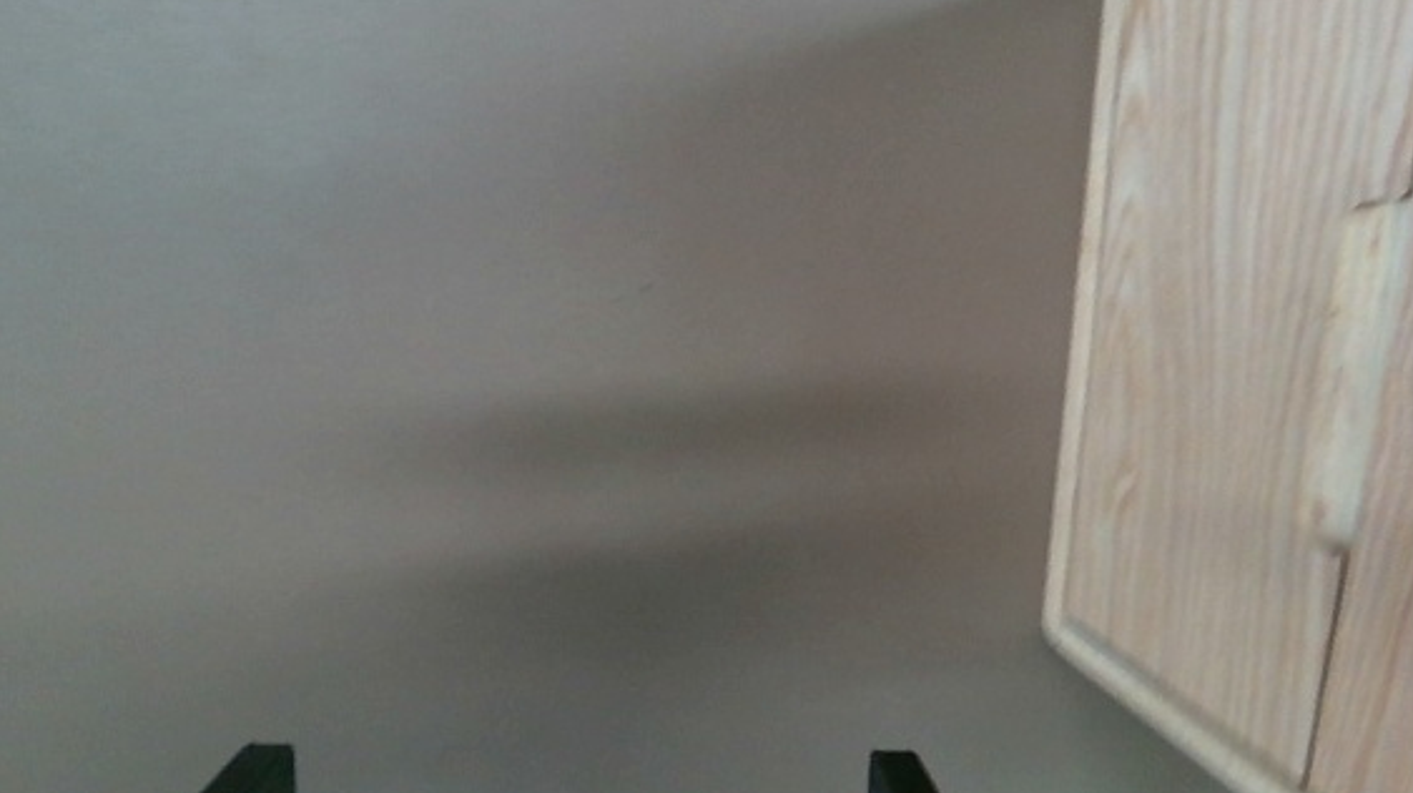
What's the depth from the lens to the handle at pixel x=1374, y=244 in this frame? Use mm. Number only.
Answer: 319
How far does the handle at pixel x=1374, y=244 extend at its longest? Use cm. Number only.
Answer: 11.7
